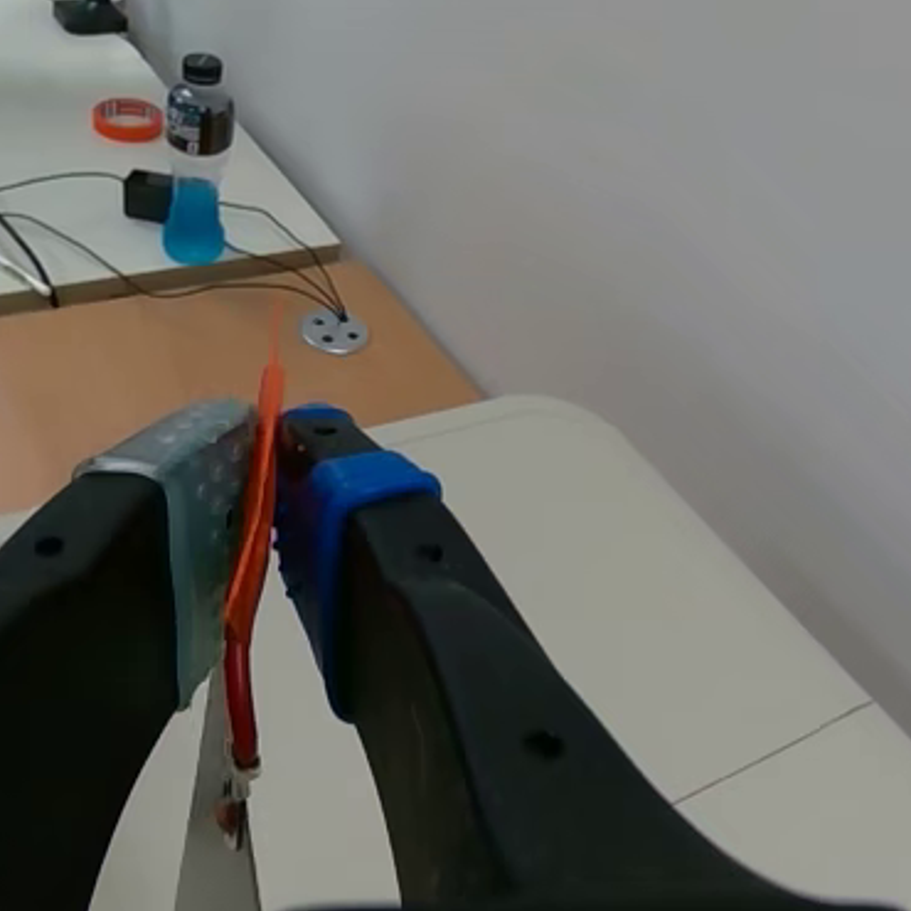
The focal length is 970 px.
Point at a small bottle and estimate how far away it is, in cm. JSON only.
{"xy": [203, 126], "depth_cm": 95.0}
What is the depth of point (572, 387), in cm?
86.5
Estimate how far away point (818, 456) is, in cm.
65.8
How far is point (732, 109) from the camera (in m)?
0.656
